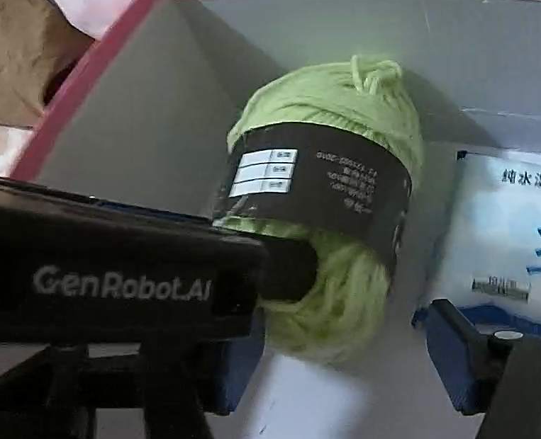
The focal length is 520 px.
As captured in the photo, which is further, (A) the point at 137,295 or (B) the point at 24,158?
(B) the point at 24,158

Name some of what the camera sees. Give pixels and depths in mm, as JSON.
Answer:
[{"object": "yarn ball", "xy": [329, 144], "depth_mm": 180}]

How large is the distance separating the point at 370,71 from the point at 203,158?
0.348 ft

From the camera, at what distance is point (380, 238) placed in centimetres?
17.8

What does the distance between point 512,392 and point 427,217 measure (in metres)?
0.158

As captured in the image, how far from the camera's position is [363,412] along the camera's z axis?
7.71 inches

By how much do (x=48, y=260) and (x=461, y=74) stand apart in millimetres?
179

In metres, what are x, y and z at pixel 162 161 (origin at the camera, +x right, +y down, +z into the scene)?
(-0.052, -0.027, 0.247)

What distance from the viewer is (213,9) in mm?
223

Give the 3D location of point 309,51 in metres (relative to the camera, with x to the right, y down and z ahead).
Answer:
(0.016, -0.073, 0.223)

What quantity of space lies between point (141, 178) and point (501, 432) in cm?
20.3

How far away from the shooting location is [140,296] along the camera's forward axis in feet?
0.261

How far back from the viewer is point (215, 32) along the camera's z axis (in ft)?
0.774

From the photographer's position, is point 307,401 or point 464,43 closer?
point 464,43

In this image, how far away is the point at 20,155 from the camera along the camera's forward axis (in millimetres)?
184

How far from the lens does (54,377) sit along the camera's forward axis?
0.086 meters

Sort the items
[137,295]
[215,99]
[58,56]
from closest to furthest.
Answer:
[137,295] < [215,99] < [58,56]

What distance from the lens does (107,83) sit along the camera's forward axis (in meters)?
0.210
